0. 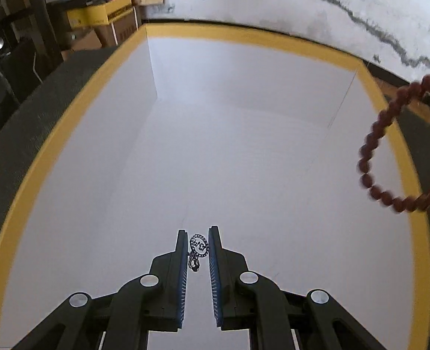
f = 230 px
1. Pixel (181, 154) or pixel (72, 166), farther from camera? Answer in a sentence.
My answer is pixel (181, 154).
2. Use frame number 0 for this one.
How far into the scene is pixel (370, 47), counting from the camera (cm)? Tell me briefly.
112.2 cm or so.
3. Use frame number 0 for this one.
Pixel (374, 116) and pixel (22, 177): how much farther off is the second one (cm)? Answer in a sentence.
Pixel (22, 177) is 3.8 cm farther back.
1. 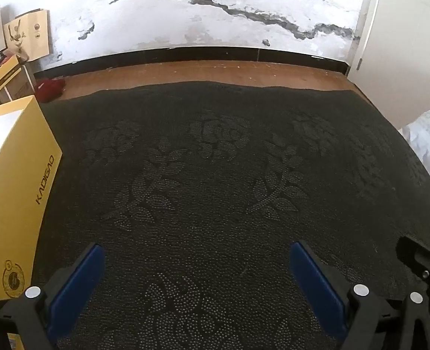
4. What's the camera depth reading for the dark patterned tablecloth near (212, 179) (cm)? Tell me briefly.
27.8 cm, roughly.
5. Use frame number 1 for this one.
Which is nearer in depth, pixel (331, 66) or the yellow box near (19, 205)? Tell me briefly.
The yellow box near (19, 205), I think.
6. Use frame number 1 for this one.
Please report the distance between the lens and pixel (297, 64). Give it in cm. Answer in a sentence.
Its depth is about 152.9 cm.
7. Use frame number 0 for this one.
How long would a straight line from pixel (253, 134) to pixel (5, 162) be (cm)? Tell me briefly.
Approximately 34.2 cm.
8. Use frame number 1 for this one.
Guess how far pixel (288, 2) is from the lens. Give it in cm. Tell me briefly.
Roughly 114.9 cm from the viewpoint.
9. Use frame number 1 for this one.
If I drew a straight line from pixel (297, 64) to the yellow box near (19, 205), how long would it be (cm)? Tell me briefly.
approx 182.1 cm
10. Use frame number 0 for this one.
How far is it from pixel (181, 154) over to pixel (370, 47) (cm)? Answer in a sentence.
It's about 166.2 cm.
